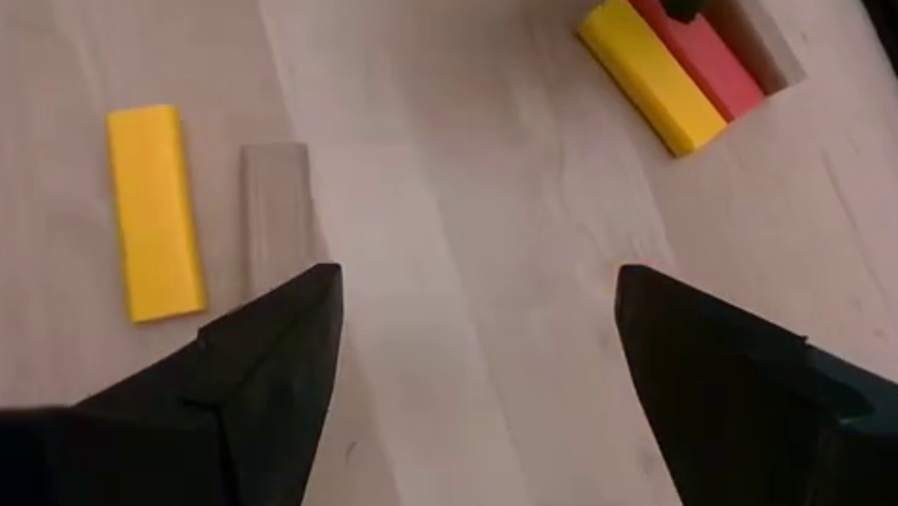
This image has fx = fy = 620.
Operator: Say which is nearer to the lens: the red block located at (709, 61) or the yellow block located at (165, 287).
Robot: The yellow block
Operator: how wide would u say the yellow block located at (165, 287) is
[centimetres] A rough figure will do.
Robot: 2 centimetres
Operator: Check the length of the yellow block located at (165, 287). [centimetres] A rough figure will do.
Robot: 7 centimetres
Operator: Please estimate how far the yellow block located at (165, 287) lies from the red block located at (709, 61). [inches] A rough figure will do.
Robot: 9 inches
